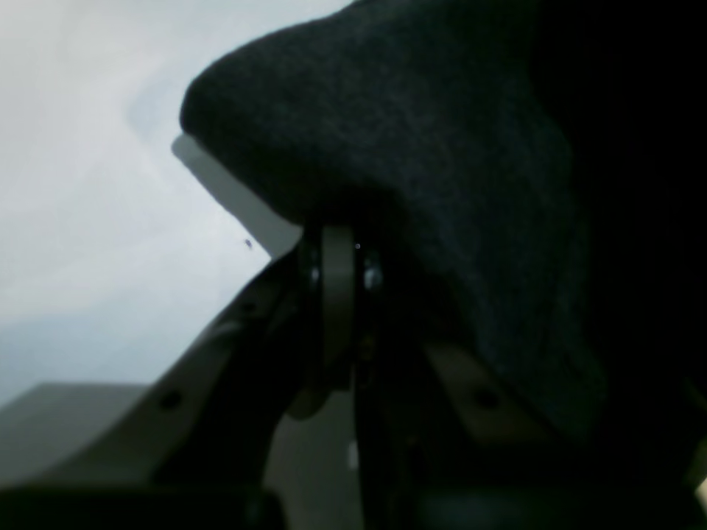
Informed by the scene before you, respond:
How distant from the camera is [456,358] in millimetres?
72

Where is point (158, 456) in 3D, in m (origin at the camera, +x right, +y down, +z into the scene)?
(-0.026, 0.025, 0.051)

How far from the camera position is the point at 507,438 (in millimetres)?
56

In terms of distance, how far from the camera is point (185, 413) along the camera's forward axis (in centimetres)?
5.8

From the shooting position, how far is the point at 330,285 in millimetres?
91

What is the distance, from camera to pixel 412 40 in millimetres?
118

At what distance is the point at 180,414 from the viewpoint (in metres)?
0.058

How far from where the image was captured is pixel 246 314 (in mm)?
82

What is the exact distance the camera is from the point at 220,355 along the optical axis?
0.229 feet

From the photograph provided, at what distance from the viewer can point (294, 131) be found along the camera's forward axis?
0.317 feet
